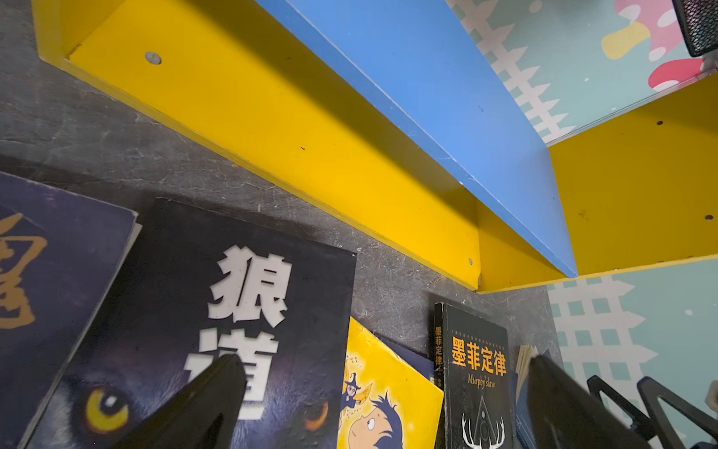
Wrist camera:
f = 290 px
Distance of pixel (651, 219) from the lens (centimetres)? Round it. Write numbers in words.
Thirty-one centimetres

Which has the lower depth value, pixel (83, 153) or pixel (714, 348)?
Pixel (83, 153)

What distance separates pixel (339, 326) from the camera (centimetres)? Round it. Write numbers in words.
Twenty-two centimetres

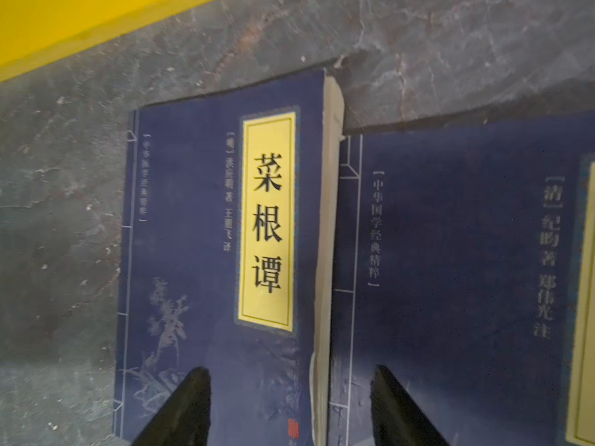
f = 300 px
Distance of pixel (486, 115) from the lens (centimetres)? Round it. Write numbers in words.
Thirteen centimetres

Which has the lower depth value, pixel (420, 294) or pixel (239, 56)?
Pixel (420, 294)

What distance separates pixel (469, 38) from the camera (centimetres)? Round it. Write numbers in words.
Thirteen centimetres

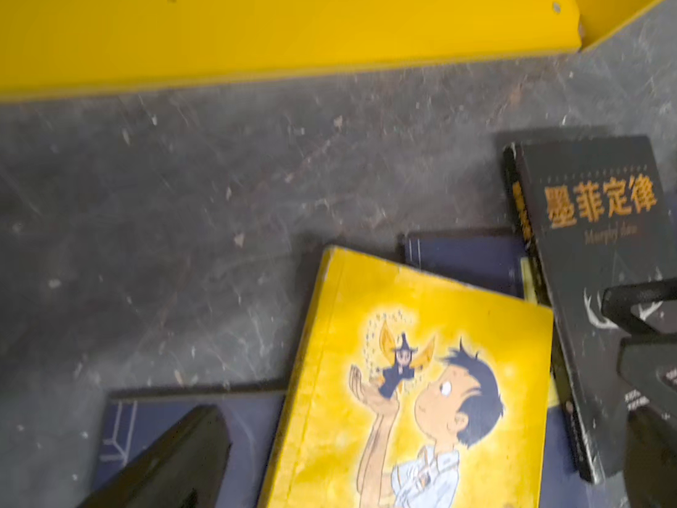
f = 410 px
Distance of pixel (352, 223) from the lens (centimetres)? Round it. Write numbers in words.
Twenty-six centimetres

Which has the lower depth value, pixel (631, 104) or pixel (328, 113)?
Pixel (328, 113)

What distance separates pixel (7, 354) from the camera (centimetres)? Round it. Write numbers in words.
Twenty-one centimetres

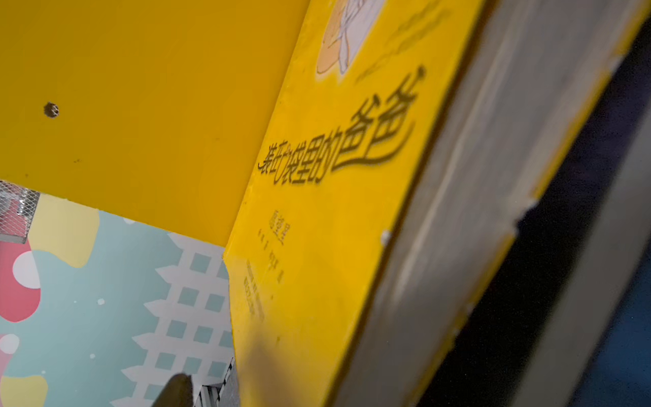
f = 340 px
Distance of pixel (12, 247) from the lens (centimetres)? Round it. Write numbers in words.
Forty-two centimetres

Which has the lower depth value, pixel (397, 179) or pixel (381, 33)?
Pixel (397, 179)

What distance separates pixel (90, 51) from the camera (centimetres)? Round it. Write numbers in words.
Fourteen centimetres

